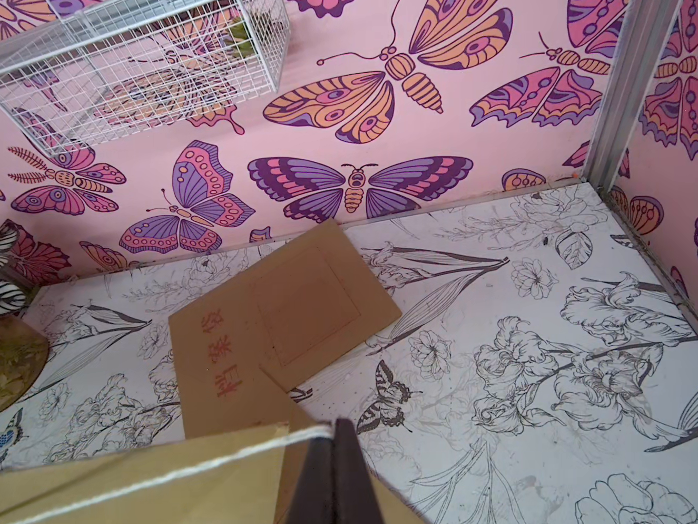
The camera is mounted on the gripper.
The camera sees pixel column 479, row 29 at a depth of 0.452 metres.
Taking depth into account, pixel column 198, row 129 and pixel column 400, row 236 are 0.366 metres apart.
The nearer to the camera, of pixel column 49, row 81 and pixel column 579, row 430, is pixel column 579, row 430.
From the lens, pixel column 495, row 292 is about 0.515 metres away.
Pixel column 400, row 236 sits 0.613 metres from the camera.
The camera is separated from pixel column 198, row 129 by 0.538 metres.
The distance from the camera to pixel column 368, row 427 is 0.451 metres.
